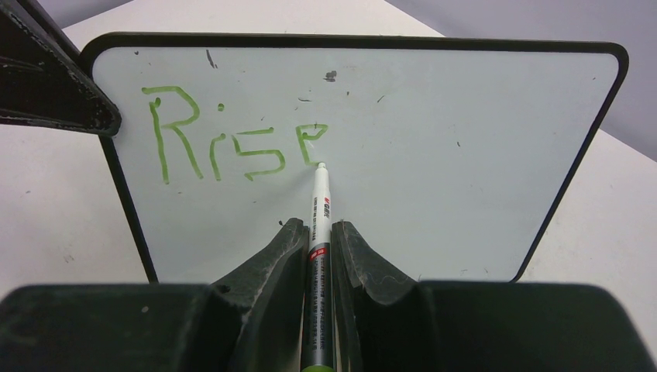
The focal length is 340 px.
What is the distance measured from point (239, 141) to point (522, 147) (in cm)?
17.6

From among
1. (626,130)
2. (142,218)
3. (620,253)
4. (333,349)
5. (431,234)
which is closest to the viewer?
(333,349)

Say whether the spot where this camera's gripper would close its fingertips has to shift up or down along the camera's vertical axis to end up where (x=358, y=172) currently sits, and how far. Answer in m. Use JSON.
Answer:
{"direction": "up", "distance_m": 0.026}

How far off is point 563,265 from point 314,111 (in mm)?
333

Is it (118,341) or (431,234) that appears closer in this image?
(118,341)

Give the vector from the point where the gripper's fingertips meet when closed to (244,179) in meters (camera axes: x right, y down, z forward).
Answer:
(-0.044, -0.022, 0.044)

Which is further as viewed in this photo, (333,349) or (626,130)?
(626,130)

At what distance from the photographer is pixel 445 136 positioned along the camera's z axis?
0.201m

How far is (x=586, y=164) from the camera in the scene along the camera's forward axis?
430mm

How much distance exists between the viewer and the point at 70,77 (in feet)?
0.465

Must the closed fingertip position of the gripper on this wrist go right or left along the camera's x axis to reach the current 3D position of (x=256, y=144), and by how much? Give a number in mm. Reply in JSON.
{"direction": "left", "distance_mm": 35}

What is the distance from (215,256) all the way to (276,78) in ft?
0.405

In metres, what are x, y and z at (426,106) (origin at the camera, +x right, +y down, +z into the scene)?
(0.057, -0.045, 0.189)

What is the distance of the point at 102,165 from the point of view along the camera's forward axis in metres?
0.339

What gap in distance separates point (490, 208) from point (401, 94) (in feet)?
0.376

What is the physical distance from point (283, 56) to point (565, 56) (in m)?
0.158

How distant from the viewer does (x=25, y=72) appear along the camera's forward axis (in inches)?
5.21

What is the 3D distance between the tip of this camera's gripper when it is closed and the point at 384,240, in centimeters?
10.4

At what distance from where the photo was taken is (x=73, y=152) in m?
0.342

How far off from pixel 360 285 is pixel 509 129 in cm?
17.9

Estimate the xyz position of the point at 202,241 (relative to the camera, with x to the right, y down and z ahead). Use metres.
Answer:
(-0.078, 0.035, 0.212)

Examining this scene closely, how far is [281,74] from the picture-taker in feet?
0.543

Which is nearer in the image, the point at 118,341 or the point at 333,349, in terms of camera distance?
the point at 118,341

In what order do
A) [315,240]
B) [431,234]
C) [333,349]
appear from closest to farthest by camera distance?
[333,349], [315,240], [431,234]

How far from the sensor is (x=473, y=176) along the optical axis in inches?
8.70

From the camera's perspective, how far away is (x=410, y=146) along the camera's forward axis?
0.201 metres

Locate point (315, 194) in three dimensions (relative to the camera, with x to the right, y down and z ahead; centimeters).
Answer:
(-0.5, 0.5, 16.8)
